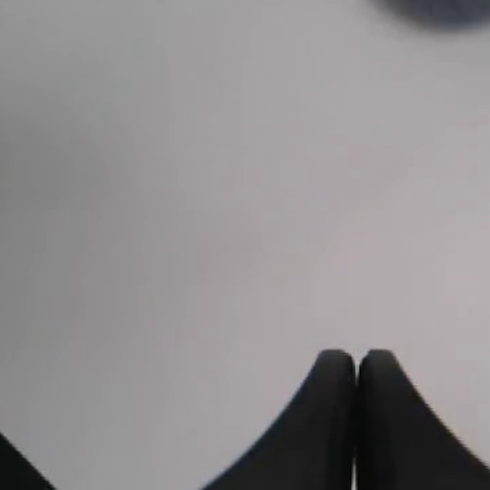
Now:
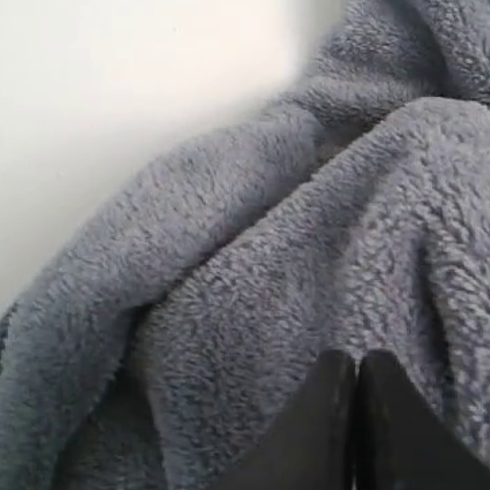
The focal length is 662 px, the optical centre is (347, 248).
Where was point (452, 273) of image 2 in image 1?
out of view
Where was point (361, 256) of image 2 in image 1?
out of view
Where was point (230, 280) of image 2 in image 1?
out of view
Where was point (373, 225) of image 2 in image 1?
out of view
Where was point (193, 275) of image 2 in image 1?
out of view
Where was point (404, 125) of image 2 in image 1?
out of view
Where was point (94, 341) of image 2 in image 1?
out of view
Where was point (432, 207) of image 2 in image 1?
out of view
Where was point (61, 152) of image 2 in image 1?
out of view
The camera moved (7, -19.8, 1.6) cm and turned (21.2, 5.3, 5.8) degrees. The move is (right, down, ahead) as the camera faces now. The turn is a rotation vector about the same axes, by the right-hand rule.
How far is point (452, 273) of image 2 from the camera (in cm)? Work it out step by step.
In image 1: out of view, so can't triangulate
Estimated depth ≈ 14.1 cm
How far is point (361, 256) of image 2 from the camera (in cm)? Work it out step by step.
In image 1: out of view, so can't triangulate
Estimated depth ≈ 15.1 cm
